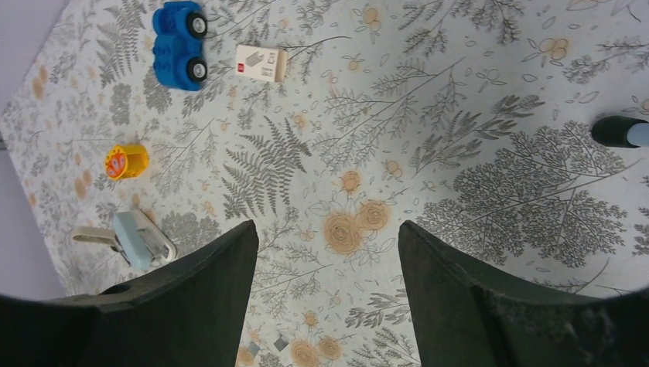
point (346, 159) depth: 323 millimeters
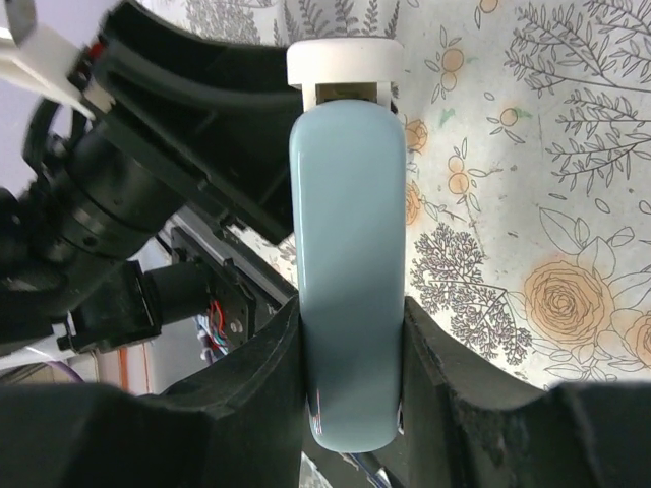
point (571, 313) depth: 190 millimeters
